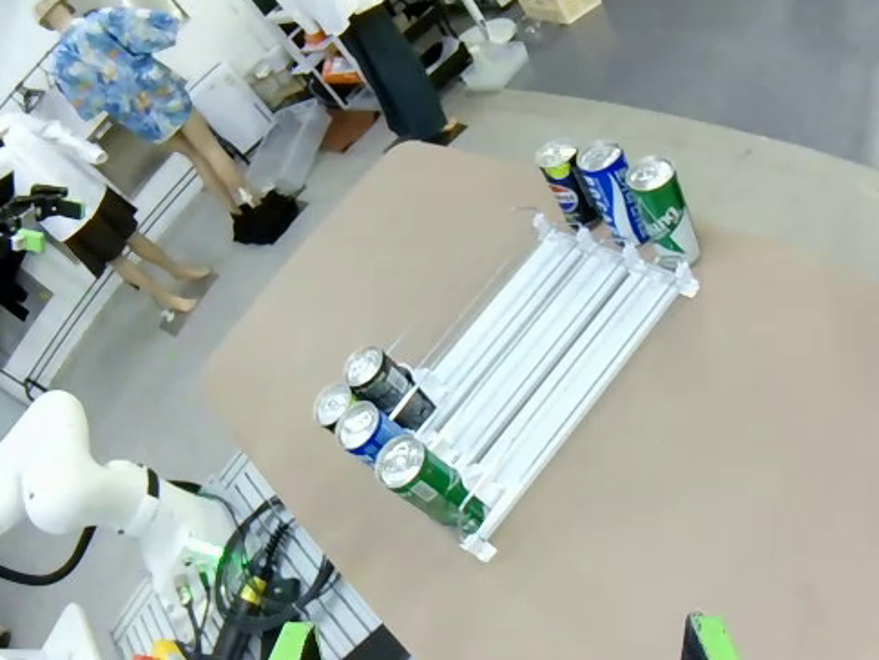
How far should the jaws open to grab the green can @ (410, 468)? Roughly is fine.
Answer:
5 centimetres.
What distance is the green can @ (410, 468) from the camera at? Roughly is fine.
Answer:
57 centimetres.
